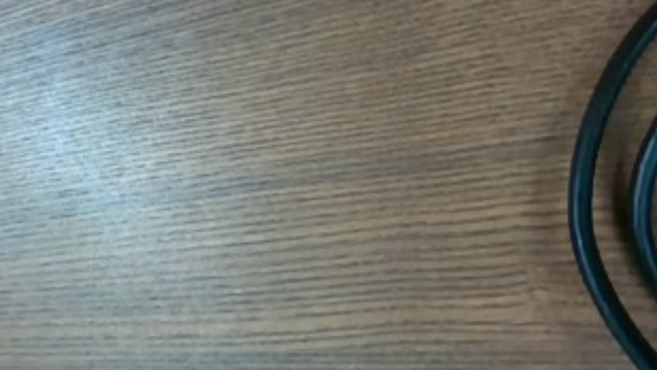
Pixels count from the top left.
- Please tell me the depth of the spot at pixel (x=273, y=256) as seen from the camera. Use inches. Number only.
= 8.5
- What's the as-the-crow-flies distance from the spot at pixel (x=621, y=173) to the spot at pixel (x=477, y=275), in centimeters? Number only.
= 4.4
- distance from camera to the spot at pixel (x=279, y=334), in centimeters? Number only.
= 21.7
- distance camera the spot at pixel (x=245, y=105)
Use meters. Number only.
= 0.213
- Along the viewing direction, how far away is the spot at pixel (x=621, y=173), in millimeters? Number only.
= 189
